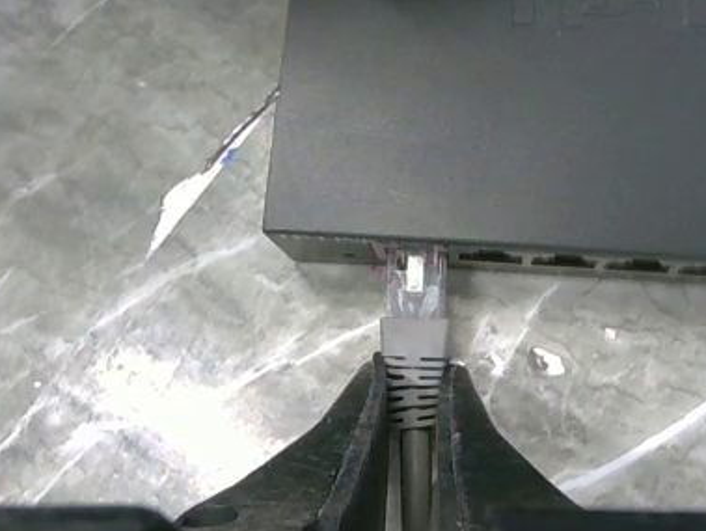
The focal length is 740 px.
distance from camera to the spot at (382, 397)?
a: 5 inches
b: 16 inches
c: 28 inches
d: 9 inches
a
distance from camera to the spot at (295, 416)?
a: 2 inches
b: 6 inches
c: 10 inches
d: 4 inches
b
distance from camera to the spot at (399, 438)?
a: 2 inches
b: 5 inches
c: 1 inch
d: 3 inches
b
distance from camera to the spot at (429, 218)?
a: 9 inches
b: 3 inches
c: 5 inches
c
